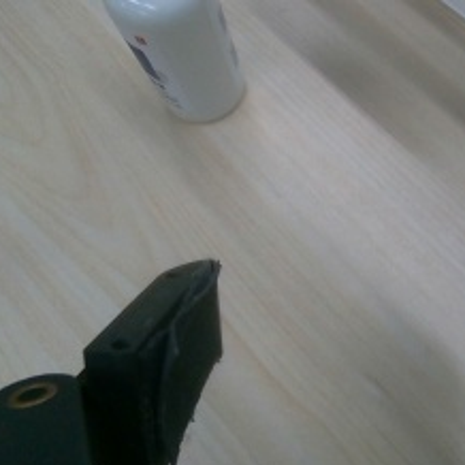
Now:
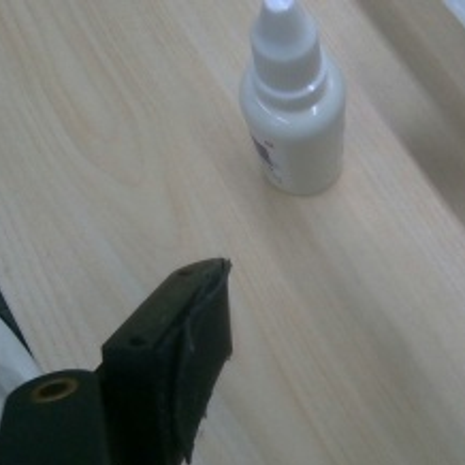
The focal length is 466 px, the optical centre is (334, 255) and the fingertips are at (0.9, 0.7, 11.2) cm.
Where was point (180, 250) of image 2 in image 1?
[89, 198]
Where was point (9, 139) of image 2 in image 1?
out of view
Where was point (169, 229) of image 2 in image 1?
[75, 178]
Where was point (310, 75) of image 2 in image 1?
out of view
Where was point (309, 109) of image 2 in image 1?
out of view
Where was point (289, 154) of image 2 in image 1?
[167, 52]
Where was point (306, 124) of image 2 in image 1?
[174, 6]
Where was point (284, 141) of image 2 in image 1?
[154, 31]
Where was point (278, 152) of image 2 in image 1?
[154, 50]
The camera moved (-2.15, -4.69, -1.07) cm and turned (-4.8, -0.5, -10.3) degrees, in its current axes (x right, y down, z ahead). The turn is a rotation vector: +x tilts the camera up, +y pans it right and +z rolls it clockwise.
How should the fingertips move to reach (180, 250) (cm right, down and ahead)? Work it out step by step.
In image 1: (89, 198)
Lens distortion: small
Without the rotation = (89, 198) rotated by (4.8, 0.5, 10.3) degrees = (108, 115)
Disparity in y = 115 - 250 = -135 px
Pixels from centre = 115 - 255 = -140 px
Depth = (focal length * move down - pixels from centre * move ahead) / disparity = (466 * (-4.69) - (-140) * (-1.07)) / (-135) = (-2185.54 - 149.8) / (-135) = -2335.34 / (-135) = 17.3 cm
Right of the camera = (x - centre x) * depth / focal length = (180 - 334) * 17.3 / 466 = -5.7 cm
Down from the camera = (y - centre y) * depth / focal length = (250 - 255) * 17.3 / 466 = -0.2 cm
Offset = (right, down, depth) - fingertips = (-5.7, -0.2, 17.3) - (0.9, 0.7, 11.2) = (-6.6, -0.9, 6.1) cm
Between the fingers? no
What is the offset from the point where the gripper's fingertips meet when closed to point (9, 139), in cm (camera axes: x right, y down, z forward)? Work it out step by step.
In image 1: out of view, so can't triangulate
Estimated depth ≈ 17.8 cm
Right of the camera ≈ -12.6 cm
Down from the camera ≈ -4.5 cm
Offset = (right, down, depth) - fingertips = (-12.6, -4.5, 17.8) - (0.9, 0.7, 11.2) = (-13.5, -5.2, 6.6) cm
Between the fingers? no
